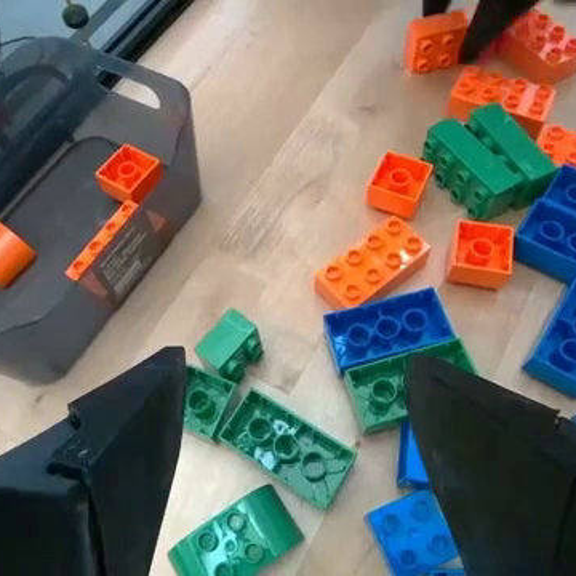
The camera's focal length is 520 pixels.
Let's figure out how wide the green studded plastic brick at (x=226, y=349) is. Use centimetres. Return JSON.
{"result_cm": 3.2}
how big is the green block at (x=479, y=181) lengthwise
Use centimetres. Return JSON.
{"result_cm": 6.9}
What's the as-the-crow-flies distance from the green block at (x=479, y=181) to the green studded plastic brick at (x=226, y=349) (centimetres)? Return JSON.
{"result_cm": 18.4}
